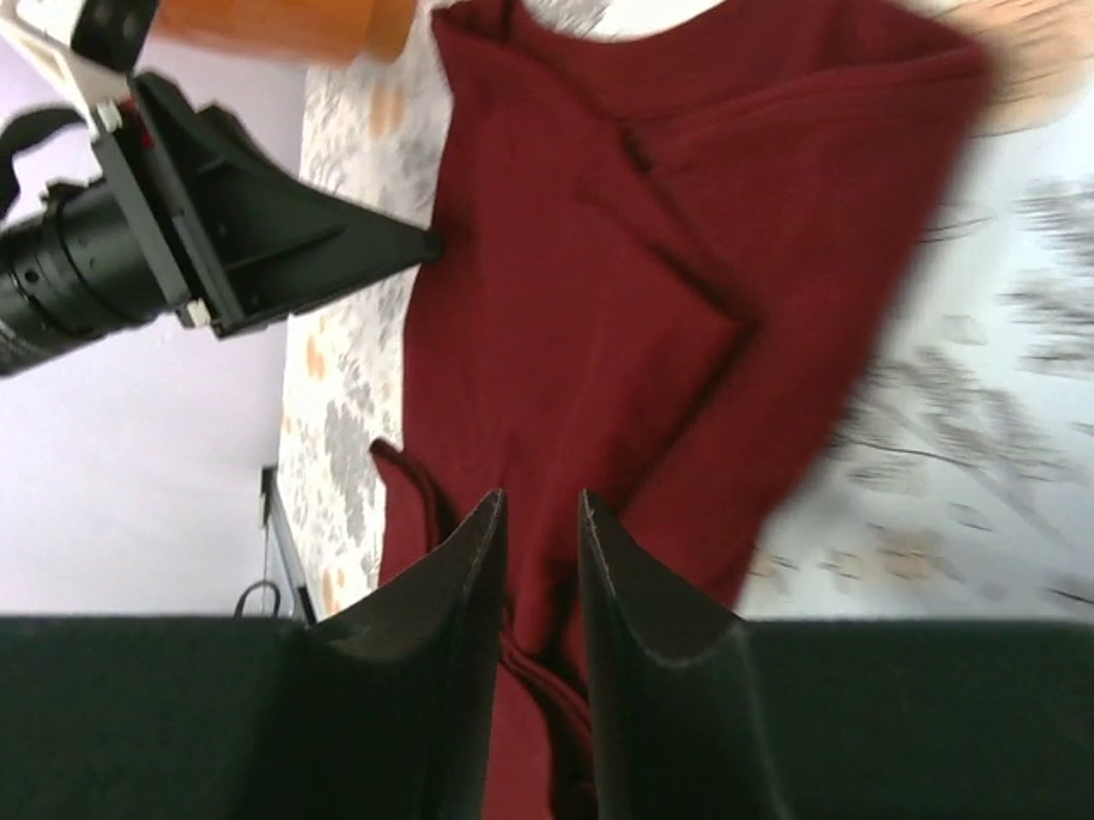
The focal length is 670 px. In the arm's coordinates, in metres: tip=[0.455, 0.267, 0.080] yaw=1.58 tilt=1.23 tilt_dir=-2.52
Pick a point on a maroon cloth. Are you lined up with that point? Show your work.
Maroon cloth: at (681, 214)
Spot straight below the gripper: (730, 490)
Error right in the image ≈ -0.019 m
Error up in the image ≈ 0.079 m
Image right, in the arm's axes = (cos(yaw), sin(yaw)) = (cos(1.58), sin(1.58)) = (-0.009, 1.000)
Image up, in the arm's axes = (-sin(yaw), cos(yaw)) = (-1.000, -0.009)
Move = error right × image right + error up × image up = -0.019 × (-0.009, 1.000) + 0.079 × (-1.000, -0.009) = (-0.079, -0.020) m
New position = tip + move = (0.455, 0.267) + (-0.079, -0.020) = (0.376, 0.247) m
Length of the move = √((-0.079)² + (-0.020)²) = 0.081 m
Lined up (within 0.02 m)? 0.081 ≥ 0.02, so no
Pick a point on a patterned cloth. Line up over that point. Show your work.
Patterned cloth: at (944, 504)
Spot straight below the gripper: (730, 490)
Error right in the image ≈ 0.053 m
Error up in the image ≈ 0.002 m
Image right, in the arm's axes = (cos(yaw), sin(yaw)) = (cos(1.58), sin(1.58)) = (-0.009, 1.000)
Image up, in the arm's axes = (-sin(yaw), cos(yaw)) = (-1.000, -0.009)
Move = error right × image right + error up × image up = 0.053 × (-0.009, 1.000) + 0.002 × (-1.000, -0.009) = (-0.002, 0.053) m
New position = tip + move = (0.455, 0.267) + (-0.002, 0.053) = (0.453, 0.320) m
Length of the move = √((-0.002)² + 0.053²) = 0.053 m
Lined up to begin with (within 0.02 m)? 0.053 ≥ 0.02, so no
